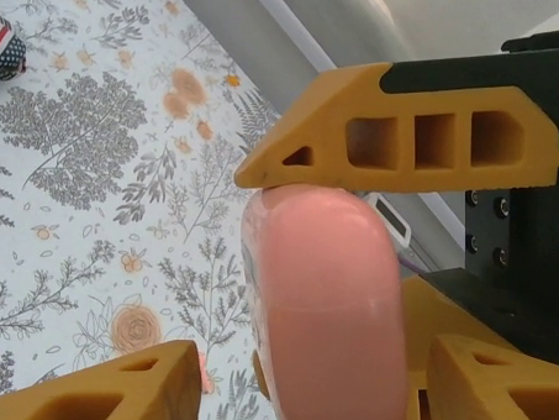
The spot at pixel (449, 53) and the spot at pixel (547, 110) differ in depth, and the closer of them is the spot at pixel (547, 110).
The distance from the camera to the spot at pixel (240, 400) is 39 cm.
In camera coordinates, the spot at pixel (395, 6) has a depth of 65 cm.
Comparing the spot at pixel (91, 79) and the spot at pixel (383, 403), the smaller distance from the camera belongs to the spot at pixel (383, 403).
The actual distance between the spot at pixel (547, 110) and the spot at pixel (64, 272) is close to 32 cm.
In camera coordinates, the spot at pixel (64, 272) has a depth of 33 cm.
